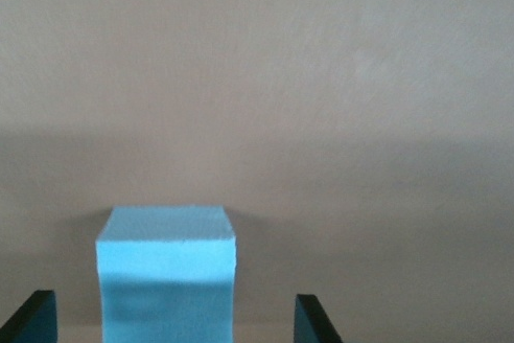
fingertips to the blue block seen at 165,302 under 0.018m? Yes.
